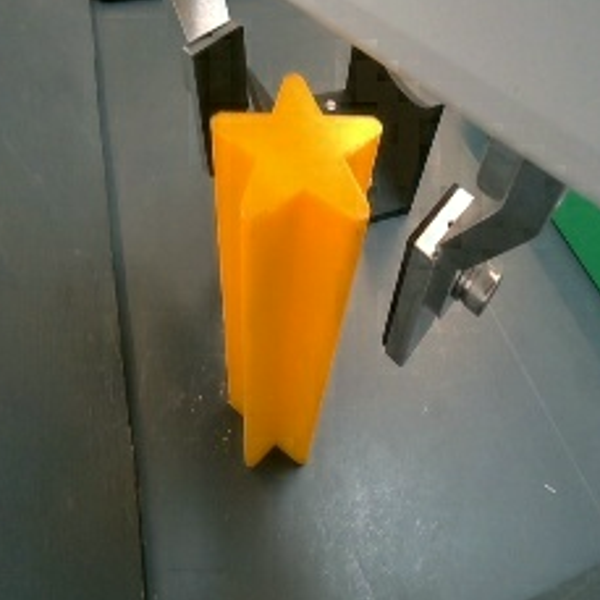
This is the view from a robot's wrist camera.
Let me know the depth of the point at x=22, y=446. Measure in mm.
173 millimetres

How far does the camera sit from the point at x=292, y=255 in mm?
129 millimetres

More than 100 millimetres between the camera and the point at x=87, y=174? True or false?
true

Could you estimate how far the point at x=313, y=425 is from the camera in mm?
198 millimetres

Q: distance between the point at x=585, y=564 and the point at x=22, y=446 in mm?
288 millimetres

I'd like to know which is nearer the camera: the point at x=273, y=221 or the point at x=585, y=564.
the point at x=273, y=221

